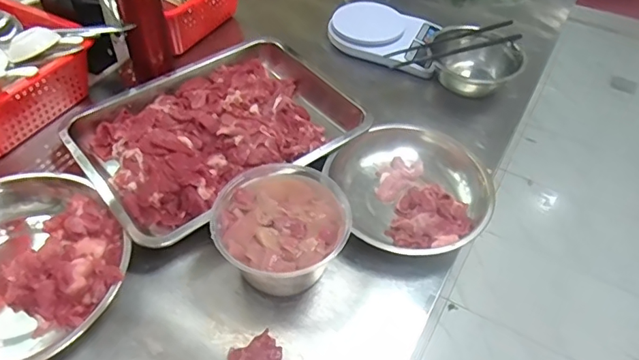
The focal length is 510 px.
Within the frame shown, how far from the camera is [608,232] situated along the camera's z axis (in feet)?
5.919

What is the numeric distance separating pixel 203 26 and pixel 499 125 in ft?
1.657

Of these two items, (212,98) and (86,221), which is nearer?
(86,221)

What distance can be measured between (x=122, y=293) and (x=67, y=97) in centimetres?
32.7

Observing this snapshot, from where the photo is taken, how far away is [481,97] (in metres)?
0.808

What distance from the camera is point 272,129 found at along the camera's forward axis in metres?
0.656

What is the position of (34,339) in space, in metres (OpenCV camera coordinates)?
(-0.286, 0.161, 0.512)

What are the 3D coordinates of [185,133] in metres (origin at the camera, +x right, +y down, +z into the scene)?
(-0.175, -0.061, 0.667)

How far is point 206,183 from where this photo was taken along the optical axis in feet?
1.960

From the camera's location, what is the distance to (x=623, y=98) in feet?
7.246

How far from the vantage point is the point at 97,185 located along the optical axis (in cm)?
59.2

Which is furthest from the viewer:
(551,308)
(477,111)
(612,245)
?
(612,245)

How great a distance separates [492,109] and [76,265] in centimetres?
62.3

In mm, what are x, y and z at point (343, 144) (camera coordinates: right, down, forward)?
(32, -47, 671)

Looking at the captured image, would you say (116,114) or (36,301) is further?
(116,114)

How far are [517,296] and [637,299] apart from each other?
0.325m

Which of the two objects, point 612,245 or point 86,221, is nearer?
point 86,221

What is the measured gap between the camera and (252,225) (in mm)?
530

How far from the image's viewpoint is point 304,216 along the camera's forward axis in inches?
21.38

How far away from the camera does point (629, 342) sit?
1.372 meters

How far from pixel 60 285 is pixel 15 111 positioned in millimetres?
262

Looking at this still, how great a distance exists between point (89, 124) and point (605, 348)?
1.390 metres

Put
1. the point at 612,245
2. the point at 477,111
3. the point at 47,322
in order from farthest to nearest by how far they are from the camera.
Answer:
1. the point at 612,245
2. the point at 477,111
3. the point at 47,322
